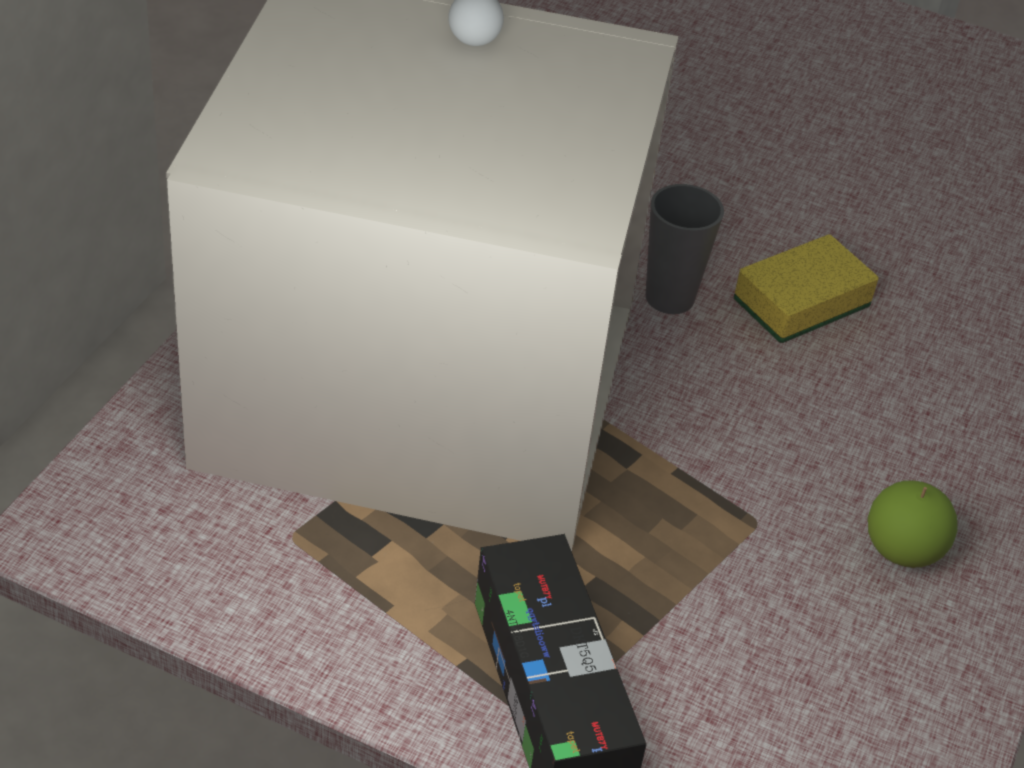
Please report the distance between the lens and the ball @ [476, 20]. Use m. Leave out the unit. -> 1.36
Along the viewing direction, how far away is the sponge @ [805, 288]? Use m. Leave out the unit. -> 1.61
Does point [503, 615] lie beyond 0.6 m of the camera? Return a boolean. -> true
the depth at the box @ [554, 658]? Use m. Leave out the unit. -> 1.25
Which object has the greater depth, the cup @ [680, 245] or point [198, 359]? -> cup @ [680, 245]
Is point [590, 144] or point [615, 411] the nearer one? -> point [590, 144]
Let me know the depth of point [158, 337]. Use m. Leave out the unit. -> 2.86
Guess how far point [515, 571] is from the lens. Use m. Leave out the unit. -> 1.31
